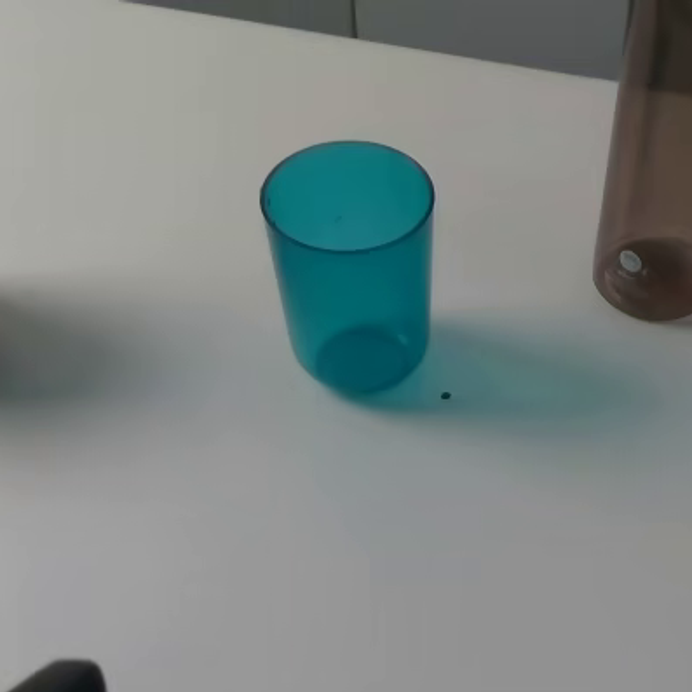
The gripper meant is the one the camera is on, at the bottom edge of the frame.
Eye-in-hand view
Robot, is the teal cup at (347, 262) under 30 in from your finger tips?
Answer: Yep
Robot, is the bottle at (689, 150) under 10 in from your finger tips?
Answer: Nope
